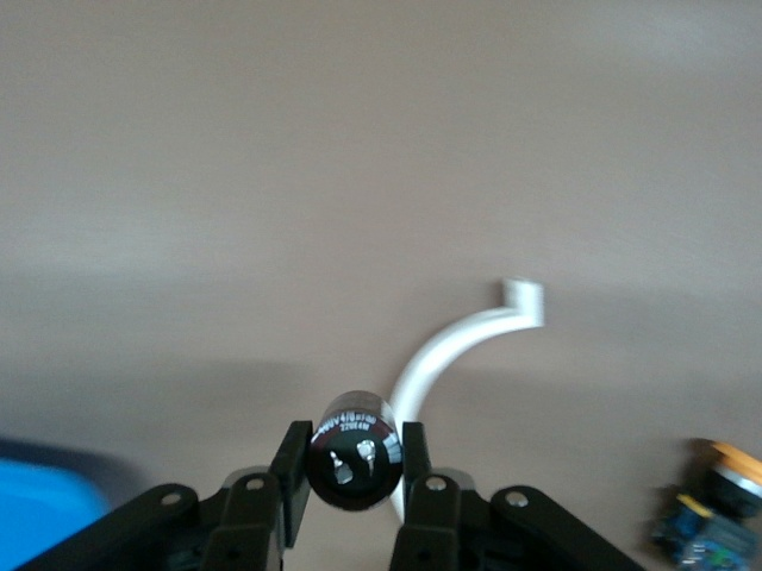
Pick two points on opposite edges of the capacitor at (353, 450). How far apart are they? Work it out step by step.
Actual size ≈ 2.8 cm
Endpoints: (308, 450), (400, 450)
Size in the image = 400 - 308 = 92 px
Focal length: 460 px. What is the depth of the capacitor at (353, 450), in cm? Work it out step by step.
Distance from the camera = focal length × actual size / size in the image = 460 × 2.8 / 92 = 14.0 cm
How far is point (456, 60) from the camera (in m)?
0.277
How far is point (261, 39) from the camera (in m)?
0.274
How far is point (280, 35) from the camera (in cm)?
27.4
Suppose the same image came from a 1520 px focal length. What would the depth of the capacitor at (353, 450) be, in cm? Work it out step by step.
Distance from the camera = focal length × actual size / size in the image = 1520 × 2.8 / 92 = 46.3 cm
